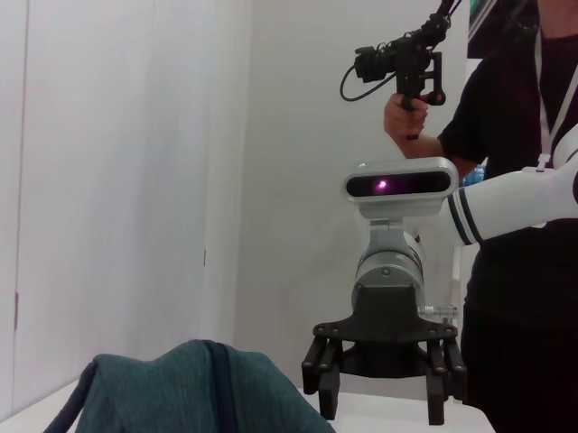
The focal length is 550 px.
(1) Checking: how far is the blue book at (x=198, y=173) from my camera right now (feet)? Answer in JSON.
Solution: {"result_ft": null}
(2) Of the person at (x=528, y=271) and pixel (x=195, y=53), is the latter farther from the camera? Answer in JSON.
Solution: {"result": true}
